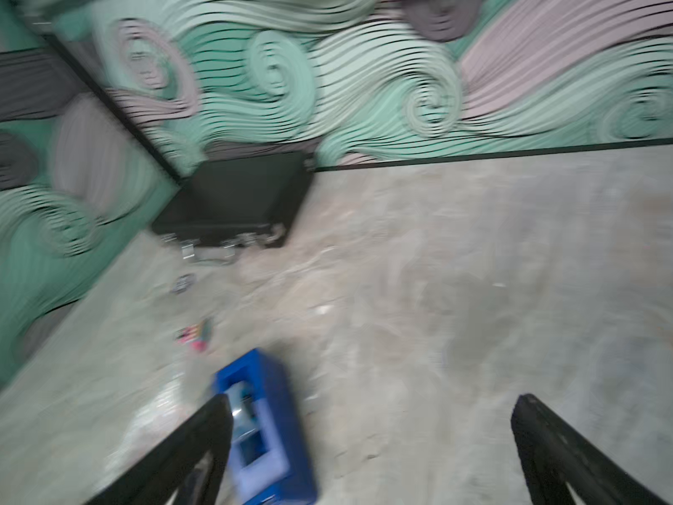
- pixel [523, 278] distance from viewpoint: 35 cm
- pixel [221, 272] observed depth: 55 cm
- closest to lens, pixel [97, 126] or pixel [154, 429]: pixel [154, 429]
